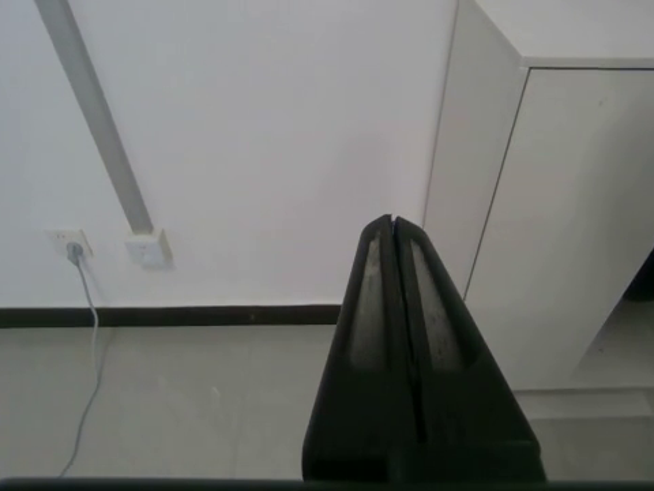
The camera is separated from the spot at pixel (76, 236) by eighty-seven centimetres.
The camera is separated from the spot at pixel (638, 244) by fifty-two centimetres.
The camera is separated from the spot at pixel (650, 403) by eighty-five centimetres.
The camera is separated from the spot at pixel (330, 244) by eighty-seven centimetres.
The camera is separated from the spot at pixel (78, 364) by ninety-nine centimetres.
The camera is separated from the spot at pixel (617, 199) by forty-six centimetres.
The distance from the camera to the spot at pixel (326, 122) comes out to sixty-nine centimetres.
